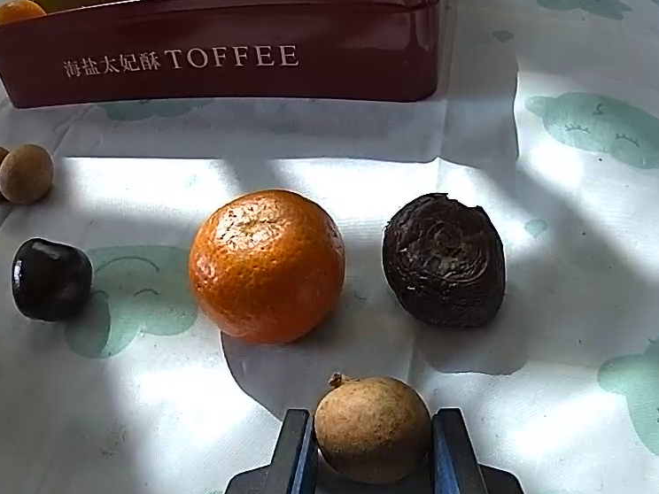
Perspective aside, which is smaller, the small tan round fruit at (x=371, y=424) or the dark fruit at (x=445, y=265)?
the small tan round fruit
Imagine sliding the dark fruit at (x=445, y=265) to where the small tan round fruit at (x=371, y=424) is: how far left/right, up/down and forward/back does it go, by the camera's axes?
left 1.9 centimeters, then down 3.4 centimeters, then back 3.0 centimeters
